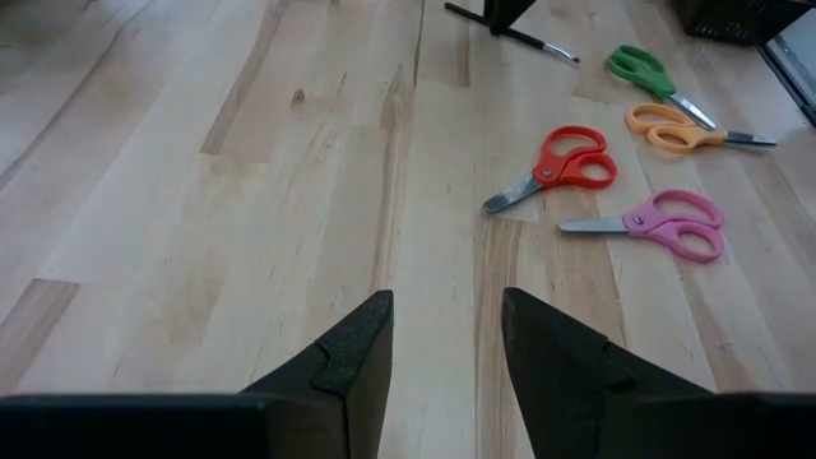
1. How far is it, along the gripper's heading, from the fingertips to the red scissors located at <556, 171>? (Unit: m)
0.179 metres
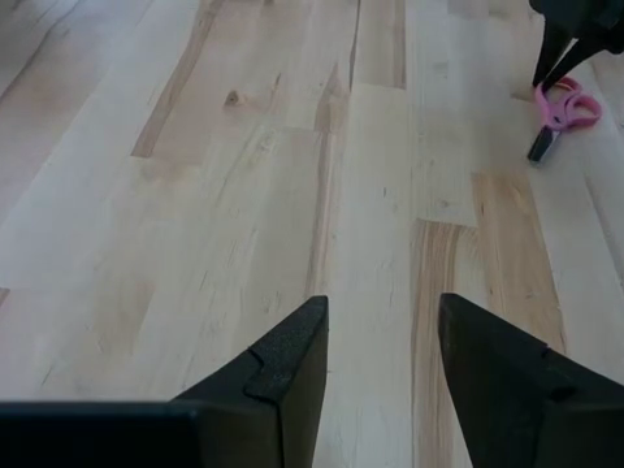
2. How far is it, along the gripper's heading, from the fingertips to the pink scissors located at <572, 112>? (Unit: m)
0.257 metres
